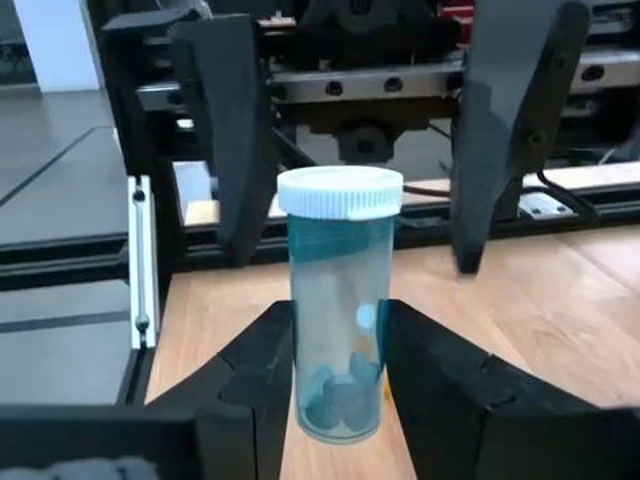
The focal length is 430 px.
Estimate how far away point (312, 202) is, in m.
0.081
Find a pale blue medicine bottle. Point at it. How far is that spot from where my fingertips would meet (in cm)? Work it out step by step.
Where the fingertips would meet: at (335, 315), depth ~ 10.9 cm
Pale blue medicine bottle: at (340, 307), depth ~ 8.9 cm
Forward = object depth - fingertip depth = 8.9 - 10.9 = -2.0 cm
Right of the fingertips ~ -0.1 cm
Down from the fingertips ~ -0.5 cm
Straight-line distance = sqrt(forward**2 + right**2 + down**2) = sqrt((-2.0)**2 + (-0.1)**2 + (-0.5)**2) = 2.1 cm
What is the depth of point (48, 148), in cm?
359.2
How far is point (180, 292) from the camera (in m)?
0.412
